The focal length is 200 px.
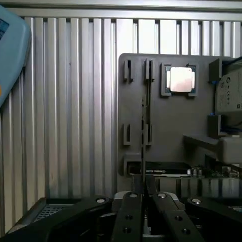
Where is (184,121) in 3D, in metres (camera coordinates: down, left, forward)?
(0.001, -0.113, 0.352)

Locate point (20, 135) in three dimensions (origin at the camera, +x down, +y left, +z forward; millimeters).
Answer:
(26, 178, 353)

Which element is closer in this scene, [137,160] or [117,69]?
[137,160]

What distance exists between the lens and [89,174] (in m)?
0.356

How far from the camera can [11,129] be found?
354mm

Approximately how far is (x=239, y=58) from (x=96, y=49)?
0.233 metres

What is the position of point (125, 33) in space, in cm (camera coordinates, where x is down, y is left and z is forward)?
(-15.9, -0.8, 35.8)

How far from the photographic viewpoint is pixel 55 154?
1.163 ft

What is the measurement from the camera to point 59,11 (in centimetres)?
35.6

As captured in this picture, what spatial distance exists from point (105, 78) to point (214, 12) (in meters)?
0.240

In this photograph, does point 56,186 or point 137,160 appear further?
point 56,186

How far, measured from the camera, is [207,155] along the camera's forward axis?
1.140ft

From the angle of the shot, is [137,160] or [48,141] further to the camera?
[48,141]

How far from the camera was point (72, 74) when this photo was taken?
1.170 ft

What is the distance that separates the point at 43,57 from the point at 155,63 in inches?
7.88

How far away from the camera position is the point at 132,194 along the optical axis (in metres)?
0.113

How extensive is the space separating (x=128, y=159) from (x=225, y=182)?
0.197 meters

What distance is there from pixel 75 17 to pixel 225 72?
0.908 ft

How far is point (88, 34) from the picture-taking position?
1.174 ft

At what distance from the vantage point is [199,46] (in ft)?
1.188

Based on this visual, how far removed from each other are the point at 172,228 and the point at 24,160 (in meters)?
0.339
